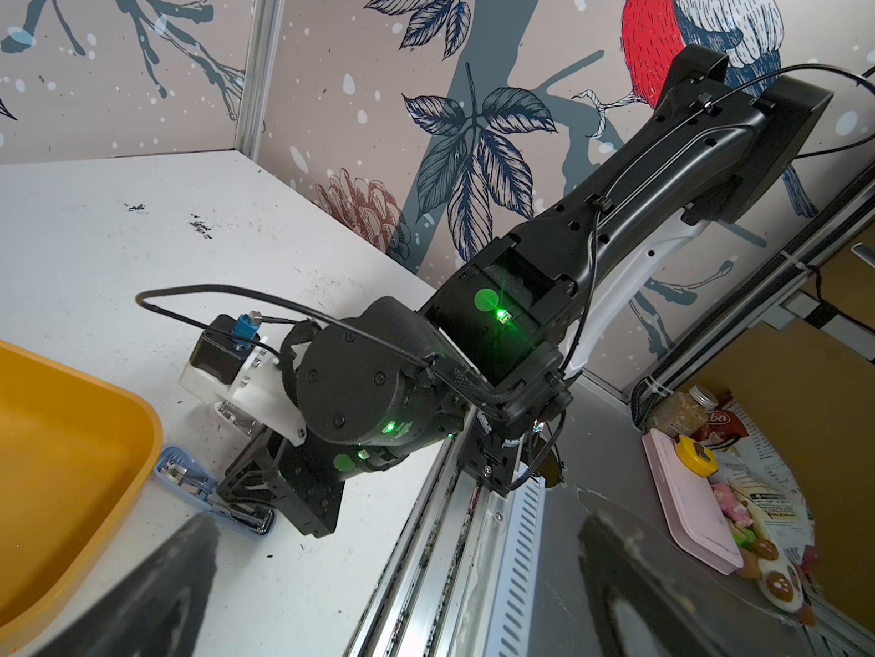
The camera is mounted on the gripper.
Question: so is the yellow tray near [9, 473] left of the tool tip or what
Answer: yes

Question: Tool tip moves 6 centimeters along its heading. Still short of the yellow tray near [9, 473] afterwards?
Answer: yes

